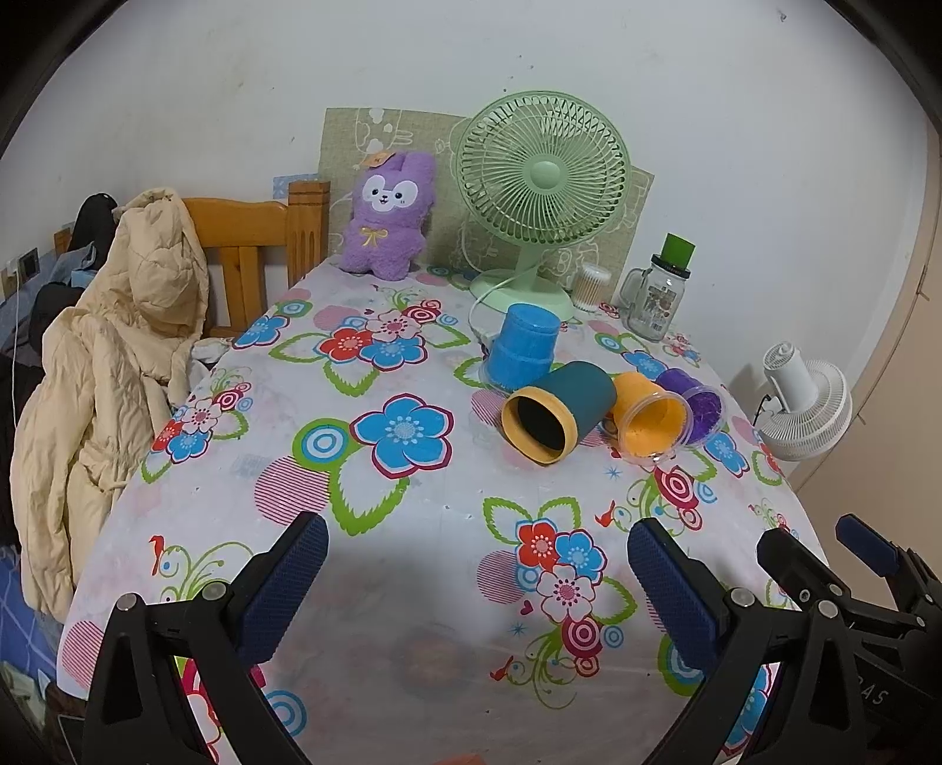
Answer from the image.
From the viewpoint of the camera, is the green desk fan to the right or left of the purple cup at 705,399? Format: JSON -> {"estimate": "left"}
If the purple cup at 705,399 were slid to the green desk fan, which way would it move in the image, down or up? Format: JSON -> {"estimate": "up"}
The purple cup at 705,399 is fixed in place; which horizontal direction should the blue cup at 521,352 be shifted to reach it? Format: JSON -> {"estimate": "right"}
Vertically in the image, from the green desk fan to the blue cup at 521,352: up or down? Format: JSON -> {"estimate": "down"}
